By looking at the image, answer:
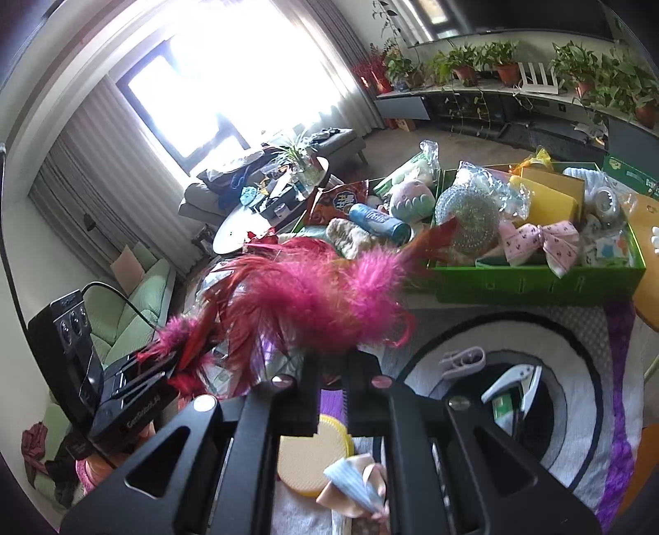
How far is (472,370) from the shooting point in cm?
21.3

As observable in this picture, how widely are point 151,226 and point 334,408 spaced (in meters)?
2.60

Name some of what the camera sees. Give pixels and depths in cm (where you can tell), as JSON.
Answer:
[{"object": "lilac clip", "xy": [461, 360], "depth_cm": 22.2}, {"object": "white nail clipper", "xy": [515, 379], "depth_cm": 17.2}, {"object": "fluffy pink tuft", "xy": [313, 296]}]

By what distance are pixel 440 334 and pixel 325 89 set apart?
2.59 m

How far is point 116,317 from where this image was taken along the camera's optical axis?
1.67 meters

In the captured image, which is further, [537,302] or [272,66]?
[272,66]

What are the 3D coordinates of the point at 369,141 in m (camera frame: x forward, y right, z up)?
(2.268, 0.372, 1.250)

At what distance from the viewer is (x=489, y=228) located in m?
0.23

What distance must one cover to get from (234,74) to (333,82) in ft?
3.22

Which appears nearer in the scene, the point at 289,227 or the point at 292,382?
the point at 292,382

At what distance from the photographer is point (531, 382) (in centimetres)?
16.1

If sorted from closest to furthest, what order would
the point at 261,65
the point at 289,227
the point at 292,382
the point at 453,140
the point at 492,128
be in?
the point at 292,382, the point at 289,227, the point at 492,128, the point at 453,140, the point at 261,65

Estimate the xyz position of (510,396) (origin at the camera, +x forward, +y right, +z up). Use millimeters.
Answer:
(169, 166, -120)

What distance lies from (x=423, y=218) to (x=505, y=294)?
0.484ft

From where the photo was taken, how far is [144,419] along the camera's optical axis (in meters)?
0.10

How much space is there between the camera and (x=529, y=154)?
99.6 cm

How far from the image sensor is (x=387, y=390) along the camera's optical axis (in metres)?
0.08

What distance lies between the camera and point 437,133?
1.69 m
